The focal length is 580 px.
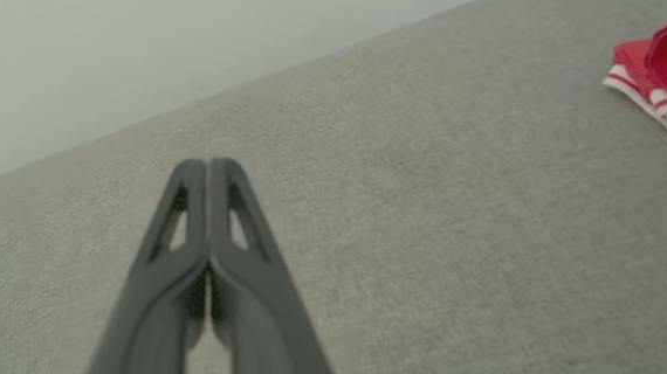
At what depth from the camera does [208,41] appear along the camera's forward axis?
0.64 metres

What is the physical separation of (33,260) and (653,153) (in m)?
0.35

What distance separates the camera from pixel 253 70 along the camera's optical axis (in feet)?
2.19

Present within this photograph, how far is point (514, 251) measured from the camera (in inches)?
10.35

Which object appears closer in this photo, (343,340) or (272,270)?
(272,270)

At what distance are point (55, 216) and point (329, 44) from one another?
0.39 m

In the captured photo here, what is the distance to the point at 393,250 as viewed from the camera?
0.911 feet

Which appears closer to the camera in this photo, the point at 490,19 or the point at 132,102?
the point at 490,19

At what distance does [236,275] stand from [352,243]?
0.21 m

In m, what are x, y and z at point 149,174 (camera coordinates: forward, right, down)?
(0.398, -0.132, -0.008)

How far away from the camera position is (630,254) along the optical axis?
250 mm

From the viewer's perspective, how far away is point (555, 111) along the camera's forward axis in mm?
328

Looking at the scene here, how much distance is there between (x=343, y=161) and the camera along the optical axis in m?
0.34

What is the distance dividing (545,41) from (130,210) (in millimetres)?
285

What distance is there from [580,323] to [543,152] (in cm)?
9.8

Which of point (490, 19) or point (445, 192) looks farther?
point (490, 19)

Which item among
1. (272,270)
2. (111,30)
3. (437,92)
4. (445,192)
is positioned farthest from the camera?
(111,30)

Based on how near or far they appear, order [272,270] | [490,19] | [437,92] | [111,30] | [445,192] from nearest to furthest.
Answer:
[272,270] < [445,192] < [437,92] < [490,19] < [111,30]

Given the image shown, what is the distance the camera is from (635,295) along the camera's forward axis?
9.34 inches

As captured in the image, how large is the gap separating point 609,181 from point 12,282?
1.093 feet

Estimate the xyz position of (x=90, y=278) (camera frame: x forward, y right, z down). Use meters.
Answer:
(0.317, -0.140, 0.055)

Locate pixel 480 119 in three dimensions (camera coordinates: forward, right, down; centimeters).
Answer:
(33.7, 7.8, -3.8)

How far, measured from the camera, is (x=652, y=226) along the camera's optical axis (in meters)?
0.26
